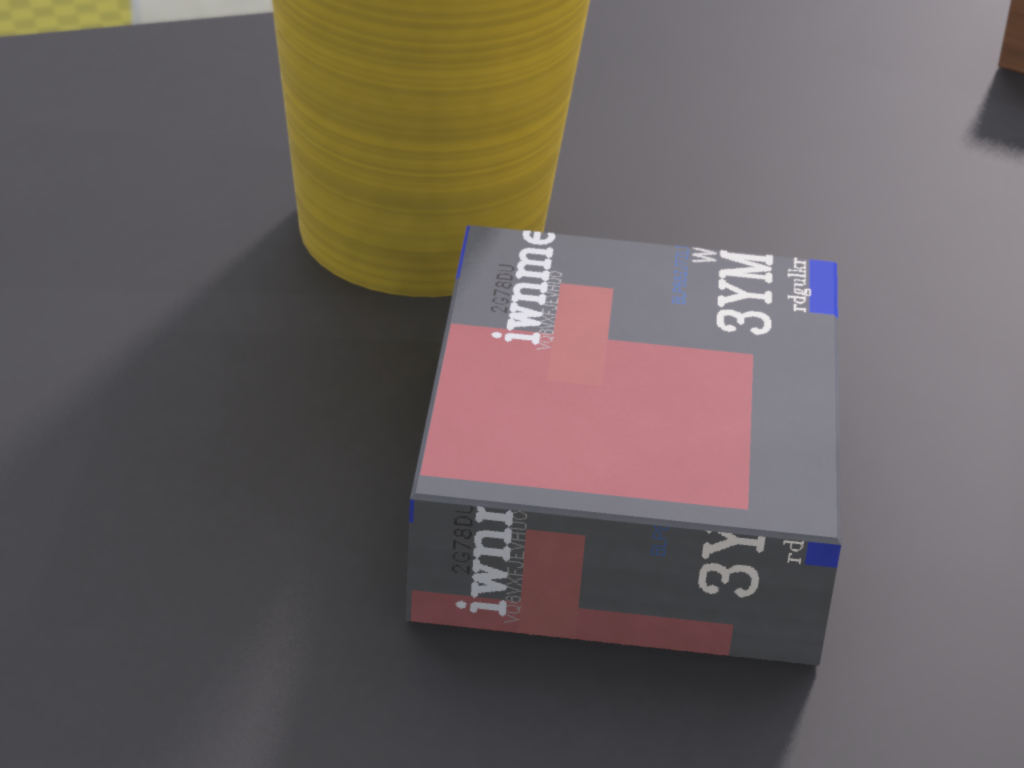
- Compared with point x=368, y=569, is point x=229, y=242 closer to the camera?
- No
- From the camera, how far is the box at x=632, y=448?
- Approximately 41.7 centimetres
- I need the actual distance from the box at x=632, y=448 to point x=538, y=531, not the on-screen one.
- Approximately 2.4 centimetres
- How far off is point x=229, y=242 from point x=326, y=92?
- Approximately 5.3 centimetres
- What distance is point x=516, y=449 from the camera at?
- Approximately 41.5 centimetres
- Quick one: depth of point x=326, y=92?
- Approximately 47.3 centimetres
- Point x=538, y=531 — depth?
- Approximately 40.6 centimetres
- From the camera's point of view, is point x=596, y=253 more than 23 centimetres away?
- Yes
